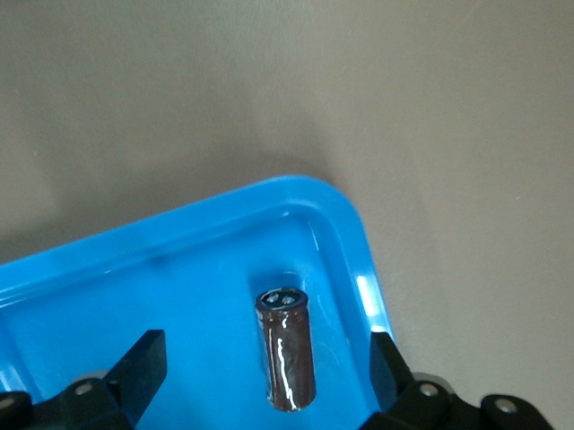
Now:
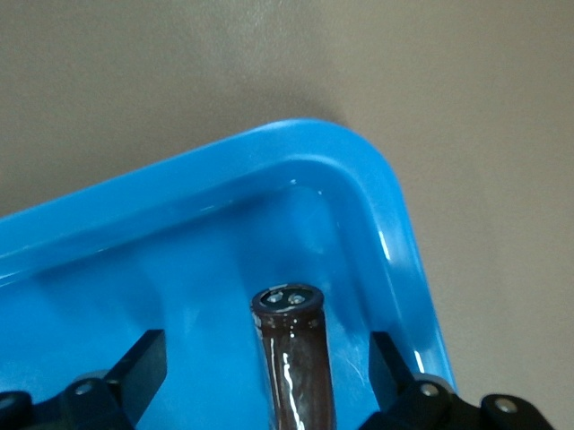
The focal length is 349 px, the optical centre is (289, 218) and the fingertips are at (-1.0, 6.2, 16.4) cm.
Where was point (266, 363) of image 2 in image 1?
[265, 346]
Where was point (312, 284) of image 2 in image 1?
[300, 289]
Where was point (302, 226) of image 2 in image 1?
[293, 247]
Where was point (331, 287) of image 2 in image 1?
[314, 292]
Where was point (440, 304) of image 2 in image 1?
[397, 305]
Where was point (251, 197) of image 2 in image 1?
[252, 226]
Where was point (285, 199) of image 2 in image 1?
[280, 227]
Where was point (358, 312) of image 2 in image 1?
[334, 310]
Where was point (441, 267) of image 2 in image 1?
[399, 279]
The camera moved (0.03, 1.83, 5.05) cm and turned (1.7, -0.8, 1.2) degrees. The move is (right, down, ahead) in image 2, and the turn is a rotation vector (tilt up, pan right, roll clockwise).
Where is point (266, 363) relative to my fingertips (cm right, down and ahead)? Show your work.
In image 1: (265, 346)
Lens distortion: small
Corrected for the turn = (265, 346) rotated by (-1.7, 0.8, -1.2) degrees = (272, 358)
Shift in x = 272 - 266 = 6 px, too small to triangulate
Estimated depth ≈ 13.7 cm
Right of the camera = (x - centre x) · depth / focal length = (266 - 289) · 13.7 / 349 = -0.9 cm
Down from the camera = (y - centre y) · depth / focal length = (363 - 218) · 13.7 / 349 = 5.7 cm
From the fingertips = (right, down, depth) - fingertips = (-0.9, 5.7, 13.7) - (-1.0, 6.2, 16.4) = (0.1, -0.5, -2.7) cm
Between the fingers? maybe
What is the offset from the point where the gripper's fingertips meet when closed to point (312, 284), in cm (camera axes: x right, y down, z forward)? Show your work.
In image 1: (300, 289)
Lens distortion: small, but the shift is too small to rely on once the turn is undone
Estimated depth ≈ 15.5 cm
Right of the camera = (x - centre x) · depth / focal length = (312 - 289) · 15.5 / 349 = 1.0 cm
Down from the camera = (y - centre y) · depth / focal length = (284 - 218) · 15.5 / 349 = 2.9 cm
From the fingertips = (right, down, depth) - fingertips = (1.0, 2.9, 15.5) - (-1.0, 6.2, 16.4) = (2.0, -3.3, -0.9) cm
Between the fingers? no
